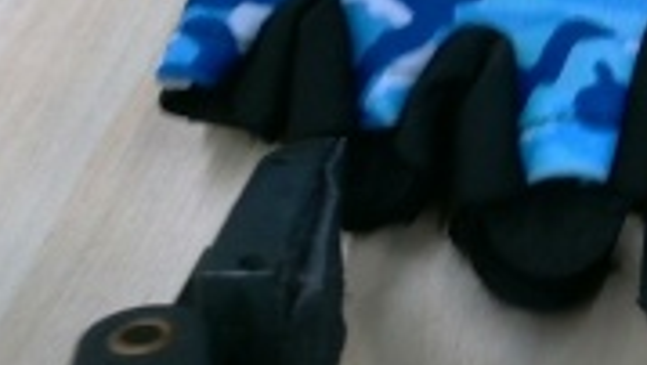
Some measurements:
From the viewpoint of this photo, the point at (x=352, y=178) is 4 in away.
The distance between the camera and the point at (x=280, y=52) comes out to 4 in.
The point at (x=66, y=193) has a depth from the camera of 5 in.
